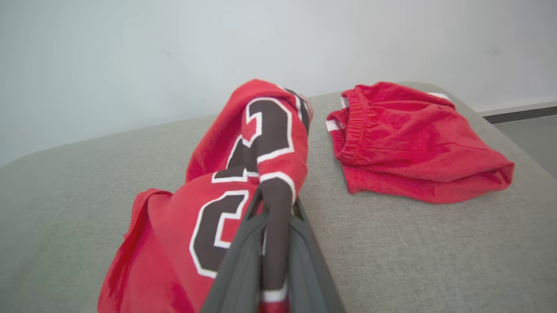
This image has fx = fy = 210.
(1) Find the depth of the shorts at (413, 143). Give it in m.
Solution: 0.209m.
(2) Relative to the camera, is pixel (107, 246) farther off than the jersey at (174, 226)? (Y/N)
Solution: Y.
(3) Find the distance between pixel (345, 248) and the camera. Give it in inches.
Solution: 7.4in.
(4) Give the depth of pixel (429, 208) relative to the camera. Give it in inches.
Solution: 8.0in.
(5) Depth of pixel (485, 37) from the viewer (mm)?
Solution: 547mm.
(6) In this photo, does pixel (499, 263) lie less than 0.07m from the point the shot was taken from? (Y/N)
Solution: N.
